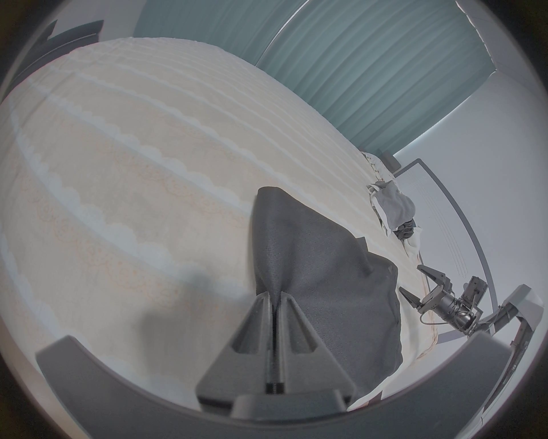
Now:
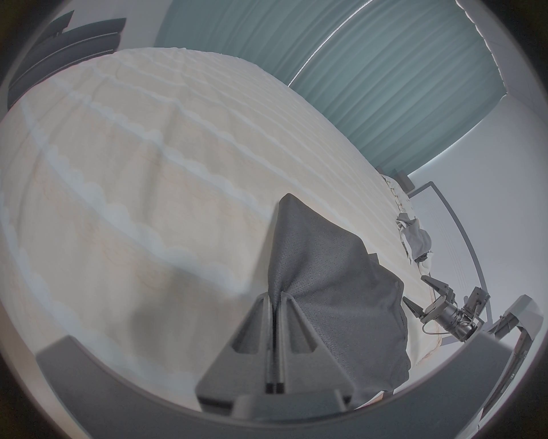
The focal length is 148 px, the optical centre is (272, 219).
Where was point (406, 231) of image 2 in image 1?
[378, 194]
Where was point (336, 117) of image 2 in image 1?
[308, 94]
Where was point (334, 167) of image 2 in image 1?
[239, 96]
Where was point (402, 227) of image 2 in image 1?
[375, 191]
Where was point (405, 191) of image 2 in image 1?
[389, 169]
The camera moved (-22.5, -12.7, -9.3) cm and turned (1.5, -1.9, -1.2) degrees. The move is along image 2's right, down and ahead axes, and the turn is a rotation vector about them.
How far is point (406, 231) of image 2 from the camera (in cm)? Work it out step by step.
Match in image 1: (378, 194)
Lens distortion: too large to triangulate
Depth by eye ≈ 54.7 cm
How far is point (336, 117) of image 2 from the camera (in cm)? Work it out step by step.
Match in image 1: (308, 94)
Lens distortion: too large to triangulate
Depth by eye ≈ 120.4 cm
